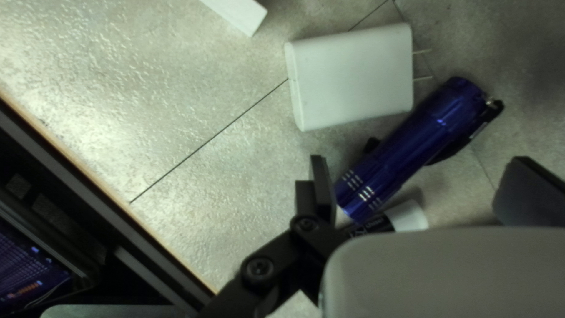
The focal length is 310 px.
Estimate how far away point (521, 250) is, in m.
0.08
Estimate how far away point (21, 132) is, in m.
0.15
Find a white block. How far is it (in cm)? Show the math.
Pixel: (350, 67)
Edges: (290, 87), (412, 67)
Size in the image = √((412 − 290)² + (87 − 67)²) = 124 px
Actual size ≈ 5.4 cm
Distance from the camera = focal length × actual size / size in the image = 310 × 5.4 / 124 = 13.5 cm
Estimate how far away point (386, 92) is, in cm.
14.1
